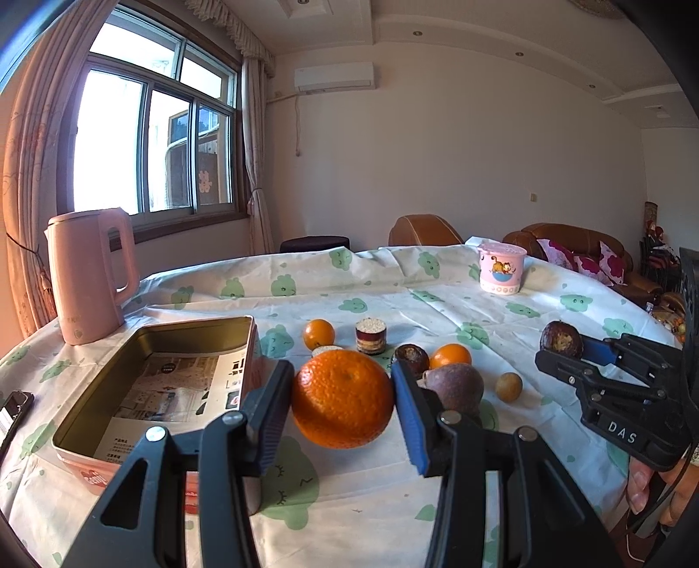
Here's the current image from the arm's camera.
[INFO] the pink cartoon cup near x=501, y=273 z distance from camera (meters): 0.428
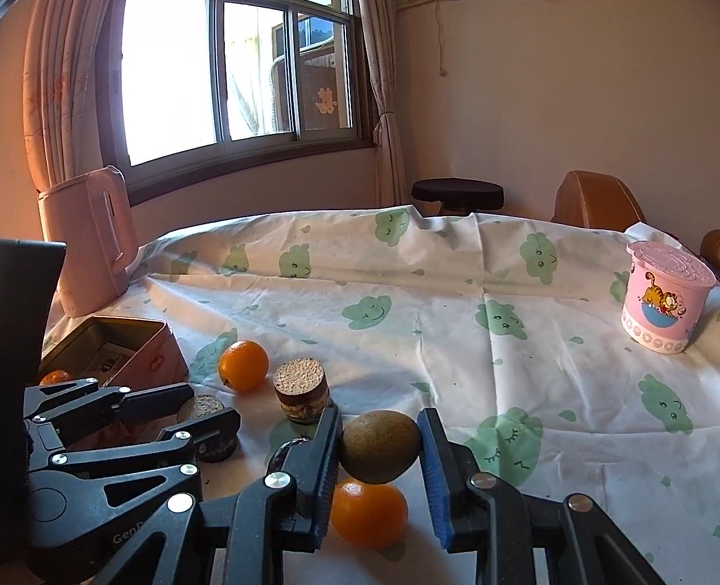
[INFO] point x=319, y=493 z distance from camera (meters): 0.070
